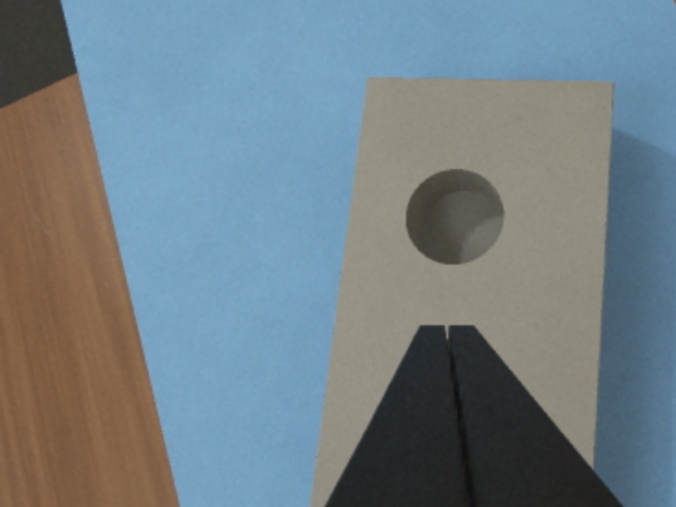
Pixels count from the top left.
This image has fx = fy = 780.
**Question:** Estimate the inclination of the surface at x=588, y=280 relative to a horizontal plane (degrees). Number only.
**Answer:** 0

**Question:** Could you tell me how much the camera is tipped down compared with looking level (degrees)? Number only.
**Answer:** 70

